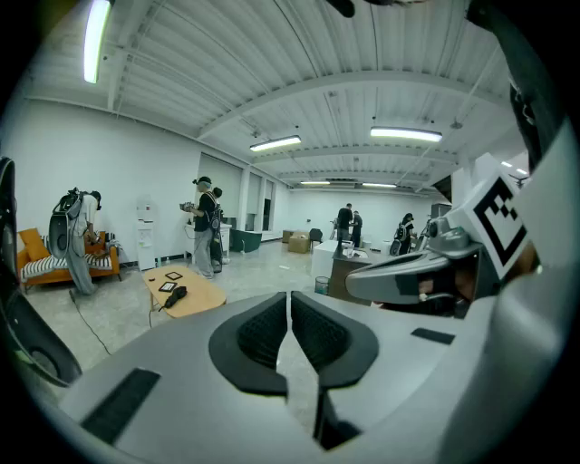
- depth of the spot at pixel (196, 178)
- Around 2.598 metres.
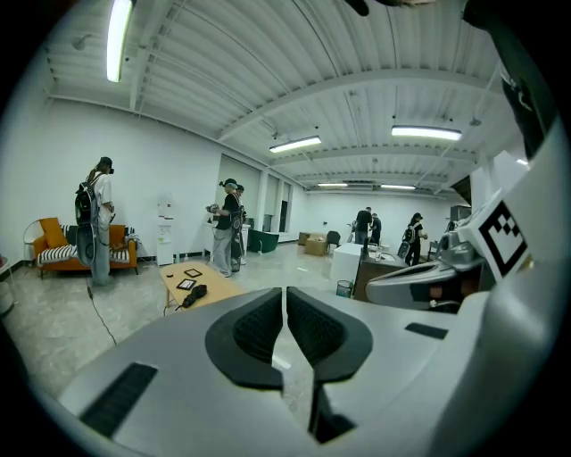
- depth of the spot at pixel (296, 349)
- Around 0.900 metres.
